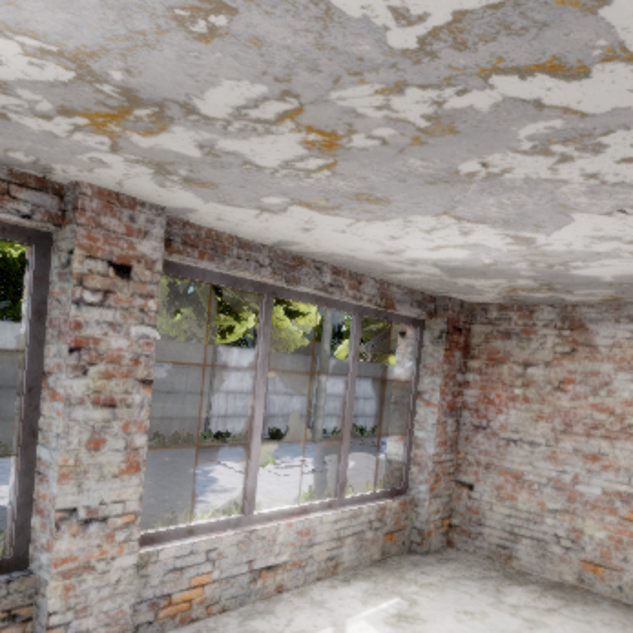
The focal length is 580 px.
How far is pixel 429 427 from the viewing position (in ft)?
22.9

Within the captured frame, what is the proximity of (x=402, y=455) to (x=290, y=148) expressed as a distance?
5089 mm

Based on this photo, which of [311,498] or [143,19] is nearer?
[143,19]

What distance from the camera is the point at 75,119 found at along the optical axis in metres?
2.80

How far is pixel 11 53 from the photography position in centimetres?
225

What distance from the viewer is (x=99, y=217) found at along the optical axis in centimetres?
389

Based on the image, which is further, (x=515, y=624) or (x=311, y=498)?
(x=311, y=498)

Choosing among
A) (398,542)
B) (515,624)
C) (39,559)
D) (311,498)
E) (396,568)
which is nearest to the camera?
(39,559)

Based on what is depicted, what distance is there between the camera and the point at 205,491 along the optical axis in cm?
1424

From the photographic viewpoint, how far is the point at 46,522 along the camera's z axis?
3.70 meters

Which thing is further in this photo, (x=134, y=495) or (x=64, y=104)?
(x=134, y=495)

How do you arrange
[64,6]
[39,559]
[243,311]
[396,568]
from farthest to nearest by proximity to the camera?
1. [243,311]
2. [396,568]
3. [39,559]
4. [64,6]

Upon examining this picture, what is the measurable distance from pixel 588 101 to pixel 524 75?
28 centimetres

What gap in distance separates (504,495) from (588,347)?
204cm

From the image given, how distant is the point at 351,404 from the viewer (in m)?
6.23

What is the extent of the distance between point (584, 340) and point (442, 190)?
4.20 m

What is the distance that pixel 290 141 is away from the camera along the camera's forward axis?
2723mm

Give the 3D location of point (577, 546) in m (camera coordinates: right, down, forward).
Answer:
(2.97, 2.61, 6.14)

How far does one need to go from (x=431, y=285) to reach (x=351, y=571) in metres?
3.25

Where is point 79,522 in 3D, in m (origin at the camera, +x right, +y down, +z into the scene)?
(-1.52, 1.35, 3.74)

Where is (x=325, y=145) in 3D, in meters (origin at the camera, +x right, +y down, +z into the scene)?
(0.05, -0.74, 2.71)

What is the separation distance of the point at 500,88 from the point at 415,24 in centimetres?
44

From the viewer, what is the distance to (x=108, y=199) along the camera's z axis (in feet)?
12.9
